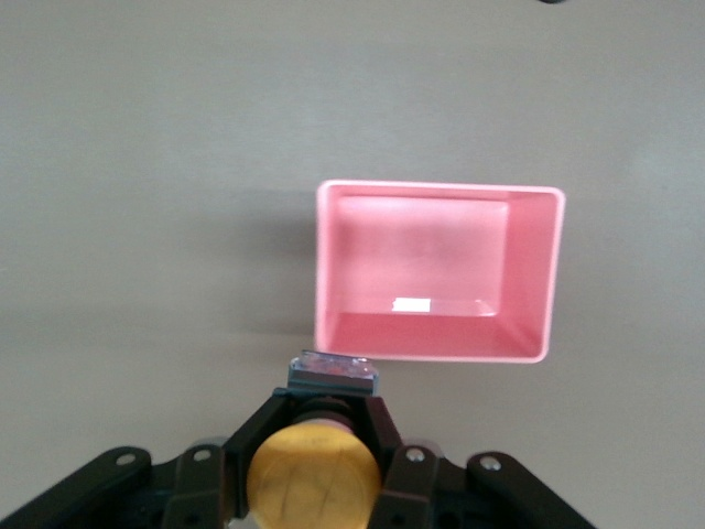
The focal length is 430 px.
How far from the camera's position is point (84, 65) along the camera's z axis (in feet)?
0.996

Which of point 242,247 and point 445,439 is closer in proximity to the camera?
point 242,247

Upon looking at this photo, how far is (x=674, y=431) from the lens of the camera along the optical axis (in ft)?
1.163

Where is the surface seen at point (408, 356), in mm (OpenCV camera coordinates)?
(33, 57, 270)

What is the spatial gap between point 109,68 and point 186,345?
0.213 m

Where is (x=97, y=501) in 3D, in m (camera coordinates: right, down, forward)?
(-0.058, 0.053, 0.095)

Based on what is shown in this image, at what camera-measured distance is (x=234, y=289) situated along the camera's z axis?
1.090 feet

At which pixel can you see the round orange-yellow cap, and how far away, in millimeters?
(314, 475), 117 millimeters

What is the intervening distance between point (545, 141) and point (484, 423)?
0.229 meters

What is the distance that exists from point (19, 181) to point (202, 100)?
152 mm

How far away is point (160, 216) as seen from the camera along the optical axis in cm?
32.2

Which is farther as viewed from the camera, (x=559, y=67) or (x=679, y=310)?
(x=679, y=310)

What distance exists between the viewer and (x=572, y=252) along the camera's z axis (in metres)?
0.328

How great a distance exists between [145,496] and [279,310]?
235 mm

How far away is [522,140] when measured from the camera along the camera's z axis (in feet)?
1.028

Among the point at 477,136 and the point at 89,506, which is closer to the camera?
the point at 89,506

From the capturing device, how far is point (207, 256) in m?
0.328

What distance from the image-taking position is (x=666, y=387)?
1.141ft
